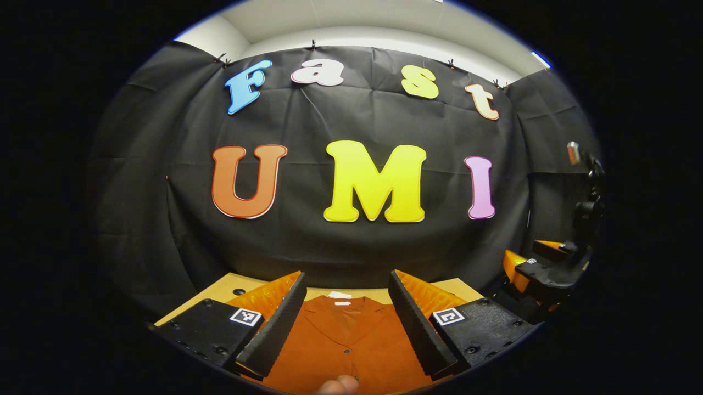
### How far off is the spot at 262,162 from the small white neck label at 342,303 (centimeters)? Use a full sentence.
As the crow flies, the small white neck label at 342,303 to the spot at 262,162 is 63.3 cm.

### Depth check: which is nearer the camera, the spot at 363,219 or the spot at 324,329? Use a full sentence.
Out of the spot at 363,219 and the spot at 324,329, closest to the camera is the spot at 324,329.

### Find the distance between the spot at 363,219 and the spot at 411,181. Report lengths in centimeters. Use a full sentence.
The estimated distance from the spot at 411,181 to the spot at 363,219 is 21.8 cm.

